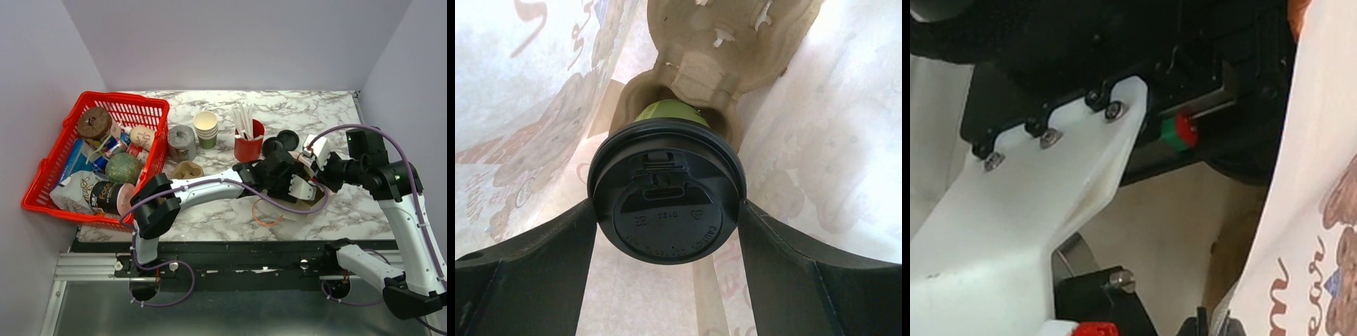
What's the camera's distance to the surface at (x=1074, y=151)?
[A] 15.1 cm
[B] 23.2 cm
A
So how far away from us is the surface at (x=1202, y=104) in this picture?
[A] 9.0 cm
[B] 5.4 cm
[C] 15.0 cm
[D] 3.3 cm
C
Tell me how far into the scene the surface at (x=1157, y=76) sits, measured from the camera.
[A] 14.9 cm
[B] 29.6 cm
A
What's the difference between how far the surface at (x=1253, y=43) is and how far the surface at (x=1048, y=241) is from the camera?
2.5 cm
